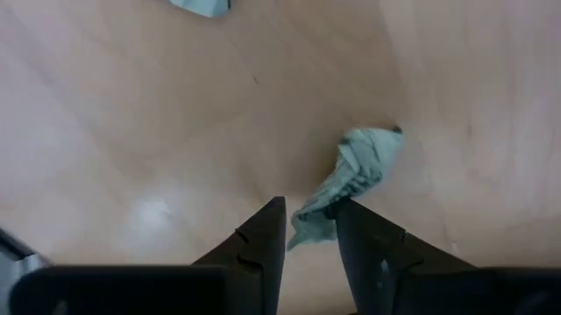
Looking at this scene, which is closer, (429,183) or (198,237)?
(429,183)

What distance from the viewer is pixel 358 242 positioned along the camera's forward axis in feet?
0.27

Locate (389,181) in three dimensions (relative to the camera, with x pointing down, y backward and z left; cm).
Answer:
(0.9, -11.4, -4.3)

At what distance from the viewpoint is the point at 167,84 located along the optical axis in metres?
0.10

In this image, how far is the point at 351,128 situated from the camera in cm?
10.3

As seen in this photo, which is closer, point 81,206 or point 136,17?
point 136,17

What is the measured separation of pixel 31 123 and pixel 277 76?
0.10 m

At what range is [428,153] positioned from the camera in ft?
0.35

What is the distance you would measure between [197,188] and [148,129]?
3.2 centimetres

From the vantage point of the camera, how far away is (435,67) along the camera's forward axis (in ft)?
0.29

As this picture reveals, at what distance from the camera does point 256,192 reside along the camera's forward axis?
0.12 m

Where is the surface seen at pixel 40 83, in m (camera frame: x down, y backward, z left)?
(-0.028, -0.102, 0.088)

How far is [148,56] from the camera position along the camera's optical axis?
94mm

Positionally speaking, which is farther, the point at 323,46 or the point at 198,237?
the point at 198,237

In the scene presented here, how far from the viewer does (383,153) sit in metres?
0.10

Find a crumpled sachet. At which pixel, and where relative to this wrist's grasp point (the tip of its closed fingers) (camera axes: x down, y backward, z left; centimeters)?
(351, 178), offset (-1.1, 0.5, -1.5)

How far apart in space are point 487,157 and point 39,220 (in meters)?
0.21

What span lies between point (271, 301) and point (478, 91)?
0.09m
